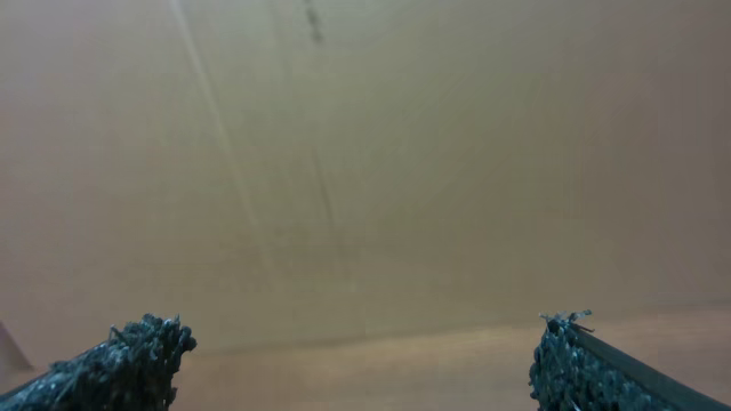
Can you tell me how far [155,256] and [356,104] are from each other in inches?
18.33

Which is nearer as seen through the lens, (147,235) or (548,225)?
(548,225)

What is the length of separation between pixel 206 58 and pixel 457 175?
0.397 meters

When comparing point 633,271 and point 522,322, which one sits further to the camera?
point 522,322

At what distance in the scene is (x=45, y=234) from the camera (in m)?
0.693

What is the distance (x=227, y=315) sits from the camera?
0.704 metres

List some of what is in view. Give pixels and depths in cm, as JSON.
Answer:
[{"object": "plain brown wall", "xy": [377, 171], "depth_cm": 55.4}]

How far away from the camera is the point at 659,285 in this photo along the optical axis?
557 millimetres

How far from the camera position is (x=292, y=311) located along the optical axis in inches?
26.71

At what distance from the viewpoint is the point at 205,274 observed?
0.675 metres

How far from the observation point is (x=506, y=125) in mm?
502

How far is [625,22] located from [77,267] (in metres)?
0.973

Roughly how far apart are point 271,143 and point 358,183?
0.145 meters

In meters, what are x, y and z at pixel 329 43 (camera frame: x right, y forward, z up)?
(-0.044, 0.494, 0.214)

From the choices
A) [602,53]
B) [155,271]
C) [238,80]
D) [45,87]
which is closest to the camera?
[602,53]

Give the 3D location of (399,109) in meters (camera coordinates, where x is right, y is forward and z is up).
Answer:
(0.051, 0.515, 0.132)

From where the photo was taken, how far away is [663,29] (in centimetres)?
43.4

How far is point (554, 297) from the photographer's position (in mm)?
590
